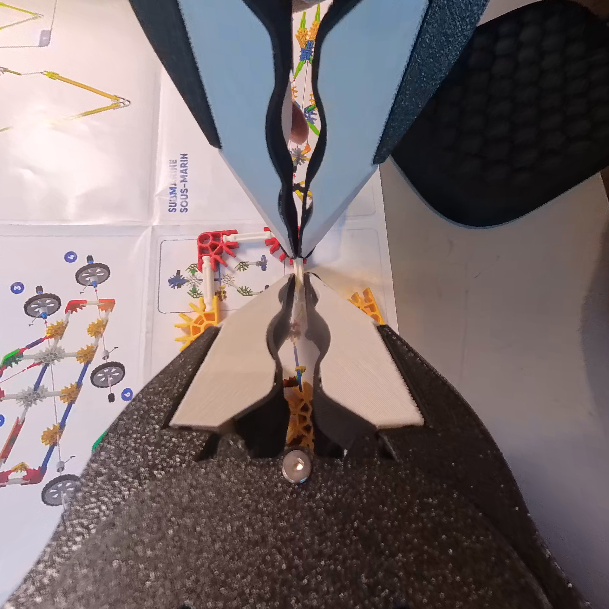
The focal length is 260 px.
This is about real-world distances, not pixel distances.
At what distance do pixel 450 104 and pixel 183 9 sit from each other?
0.162 meters

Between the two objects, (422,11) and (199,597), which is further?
(422,11)

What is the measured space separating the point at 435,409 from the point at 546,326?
0.144m

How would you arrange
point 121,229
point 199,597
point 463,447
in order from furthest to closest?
1. point 121,229
2. point 463,447
3. point 199,597

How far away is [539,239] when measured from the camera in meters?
0.166

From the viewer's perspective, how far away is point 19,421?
5.24 inches

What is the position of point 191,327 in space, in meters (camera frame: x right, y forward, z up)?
(-0.062, 0.142, -0.013)

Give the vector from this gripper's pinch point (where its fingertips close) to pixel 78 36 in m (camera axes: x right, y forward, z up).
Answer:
(-0.155, 0.022, 0.169)

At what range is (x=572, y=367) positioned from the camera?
0.152 meters

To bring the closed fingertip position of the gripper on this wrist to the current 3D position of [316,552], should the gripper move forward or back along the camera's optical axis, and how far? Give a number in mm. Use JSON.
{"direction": "back", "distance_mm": 111}

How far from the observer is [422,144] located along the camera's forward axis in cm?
15.7

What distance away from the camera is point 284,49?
7.4cm

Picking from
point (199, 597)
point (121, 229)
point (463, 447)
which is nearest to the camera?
point (199, 597)

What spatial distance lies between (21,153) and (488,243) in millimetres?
299

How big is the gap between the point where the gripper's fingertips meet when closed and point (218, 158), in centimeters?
9.9

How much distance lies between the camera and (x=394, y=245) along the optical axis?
162mm

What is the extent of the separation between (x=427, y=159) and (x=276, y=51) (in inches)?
4.78

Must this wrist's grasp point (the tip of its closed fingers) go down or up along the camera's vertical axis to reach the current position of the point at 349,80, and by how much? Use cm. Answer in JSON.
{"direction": "up", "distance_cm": 5.0}

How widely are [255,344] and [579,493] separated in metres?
0.196

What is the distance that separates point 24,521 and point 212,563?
0.162 m

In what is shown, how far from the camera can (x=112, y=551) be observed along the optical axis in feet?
0.135

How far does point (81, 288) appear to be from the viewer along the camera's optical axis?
0.484 feet

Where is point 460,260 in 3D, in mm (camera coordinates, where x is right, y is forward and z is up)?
(99, 162, 28)

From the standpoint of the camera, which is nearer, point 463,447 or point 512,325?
point 463,447

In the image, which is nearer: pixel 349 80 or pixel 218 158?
pixel 349 80

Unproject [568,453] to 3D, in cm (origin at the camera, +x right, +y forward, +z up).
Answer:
(14.7, 14.3, -8.3)

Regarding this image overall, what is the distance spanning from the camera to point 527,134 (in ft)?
0.516
